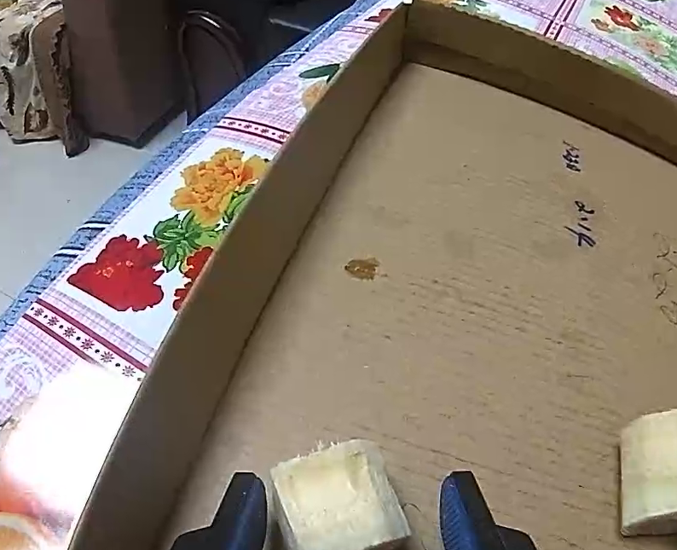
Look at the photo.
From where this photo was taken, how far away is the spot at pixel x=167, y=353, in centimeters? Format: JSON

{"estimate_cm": 12.2}

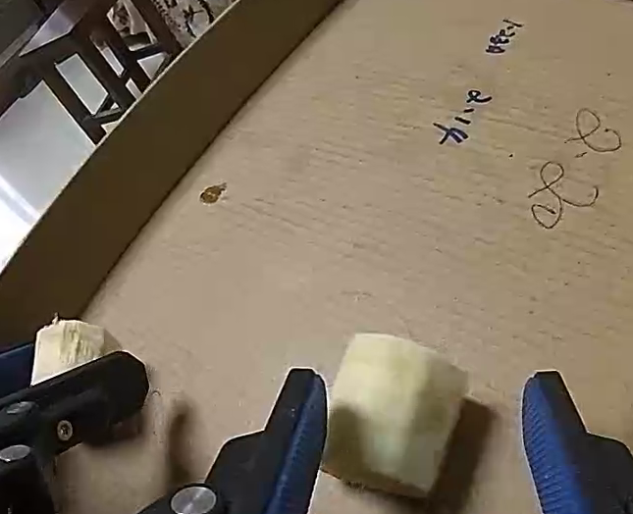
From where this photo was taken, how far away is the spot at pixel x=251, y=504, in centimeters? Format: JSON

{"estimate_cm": 8.1}

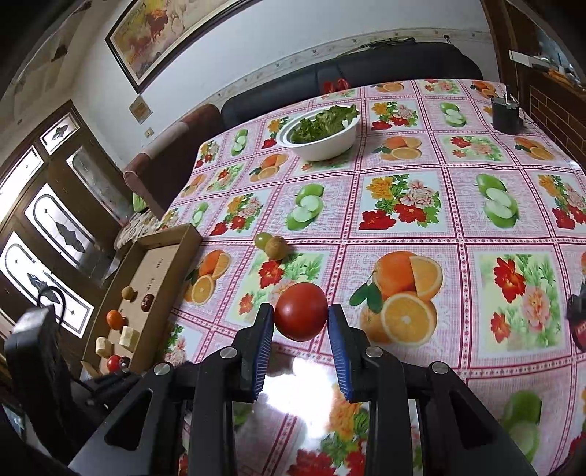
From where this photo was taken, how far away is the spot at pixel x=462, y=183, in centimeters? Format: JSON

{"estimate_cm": 21.1}

